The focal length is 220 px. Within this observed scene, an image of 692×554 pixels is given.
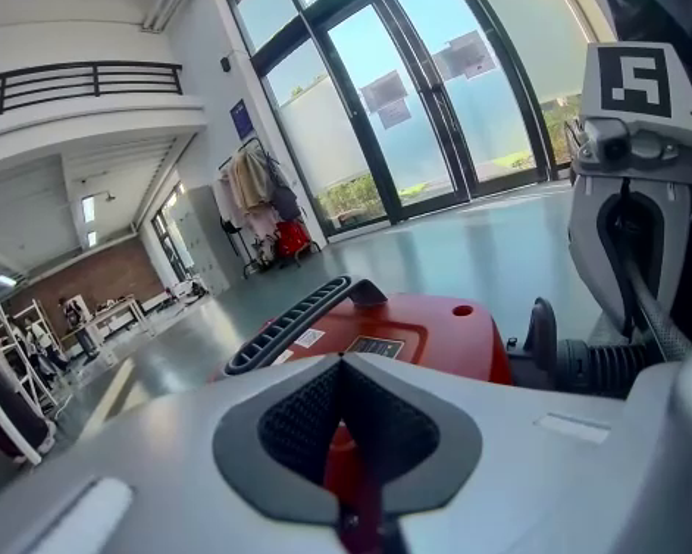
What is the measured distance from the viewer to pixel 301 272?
2.137 metres

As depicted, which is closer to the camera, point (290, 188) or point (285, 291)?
point (285, 291)

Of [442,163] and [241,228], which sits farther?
[241,228]

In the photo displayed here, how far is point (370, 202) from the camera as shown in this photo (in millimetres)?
2489

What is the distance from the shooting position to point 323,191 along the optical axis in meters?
2.660

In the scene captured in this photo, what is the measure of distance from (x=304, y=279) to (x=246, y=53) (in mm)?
3116

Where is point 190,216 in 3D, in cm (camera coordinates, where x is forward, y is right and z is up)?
(292.2, -242.8, 88.4)

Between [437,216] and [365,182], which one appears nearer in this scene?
[437,216]

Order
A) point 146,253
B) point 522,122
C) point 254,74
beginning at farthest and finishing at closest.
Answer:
point 146,253, point 254,74, point 522,122

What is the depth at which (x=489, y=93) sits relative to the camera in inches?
55.79

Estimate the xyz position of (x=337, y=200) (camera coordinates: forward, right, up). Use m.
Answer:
(2.653, -0.109, 0.956)

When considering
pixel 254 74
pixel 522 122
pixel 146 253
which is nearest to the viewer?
pixel 522 122

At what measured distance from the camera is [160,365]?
1.276 m

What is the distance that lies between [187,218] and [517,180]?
14.383ft

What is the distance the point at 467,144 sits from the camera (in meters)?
1.758

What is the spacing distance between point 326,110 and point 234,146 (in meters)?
1.356

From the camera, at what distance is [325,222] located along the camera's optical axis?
2.854 m

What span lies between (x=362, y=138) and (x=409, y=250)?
141.6cm

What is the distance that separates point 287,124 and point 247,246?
175.5cm

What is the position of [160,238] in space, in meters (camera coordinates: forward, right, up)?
(5.553, -5.713, 1.030)

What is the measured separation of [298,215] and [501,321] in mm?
2151

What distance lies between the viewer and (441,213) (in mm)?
2069

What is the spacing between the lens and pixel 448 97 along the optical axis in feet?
5.218
